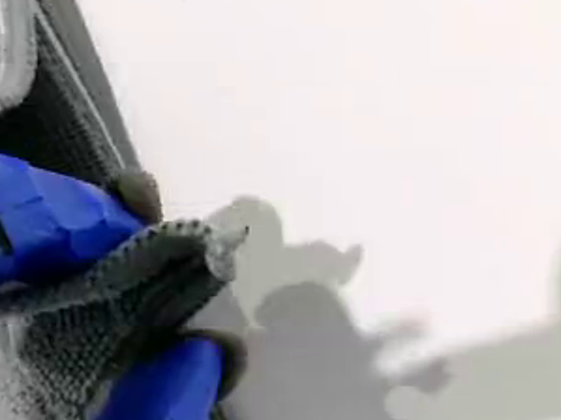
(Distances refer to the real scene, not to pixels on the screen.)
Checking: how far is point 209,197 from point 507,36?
roughly 63 mm
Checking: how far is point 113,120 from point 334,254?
roughly 53 mm
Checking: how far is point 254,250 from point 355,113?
roughly 34 mm
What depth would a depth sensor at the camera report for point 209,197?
170 mm.
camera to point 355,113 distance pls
Looks like 157 mm.
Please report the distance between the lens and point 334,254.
164 mm or so.
